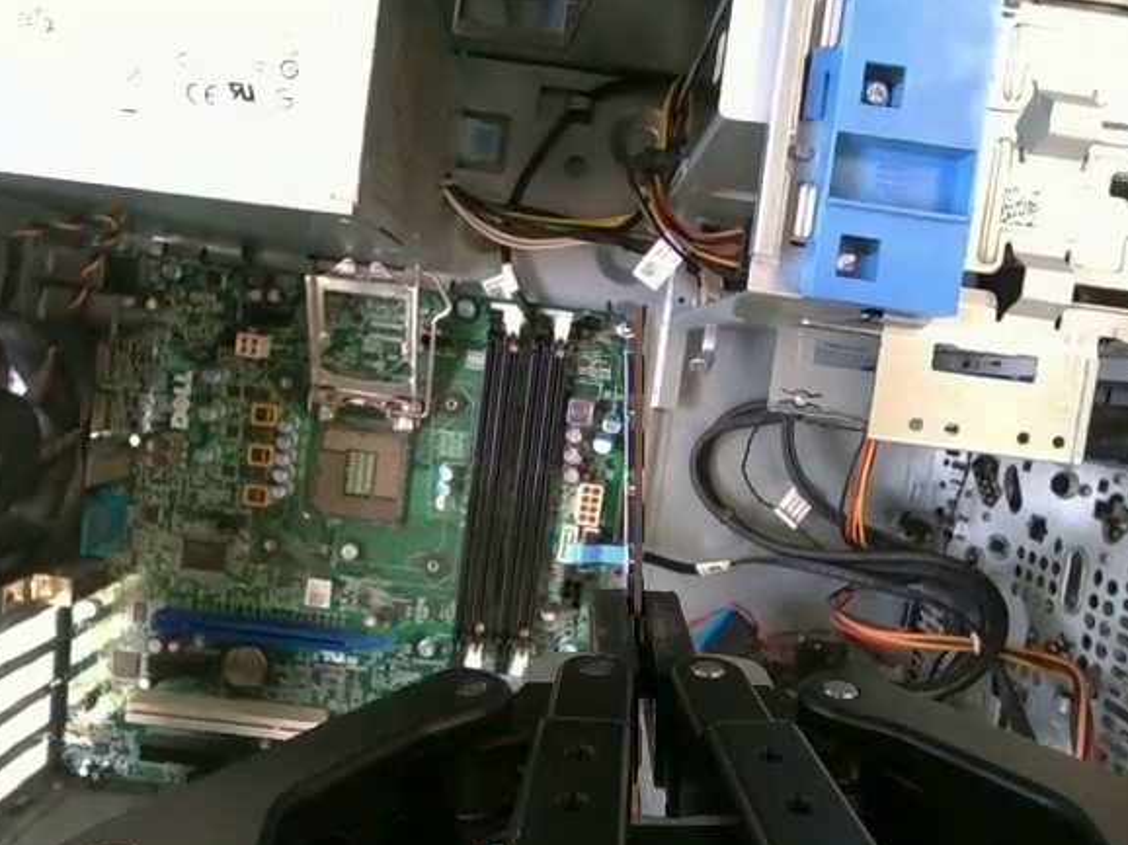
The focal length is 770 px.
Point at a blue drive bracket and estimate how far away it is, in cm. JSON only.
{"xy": [894, 110], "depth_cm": 19.3}
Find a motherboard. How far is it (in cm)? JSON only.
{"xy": [369, 500], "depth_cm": 34.9}
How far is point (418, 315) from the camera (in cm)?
32.4
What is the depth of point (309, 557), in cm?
35.3
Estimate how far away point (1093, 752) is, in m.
0.245
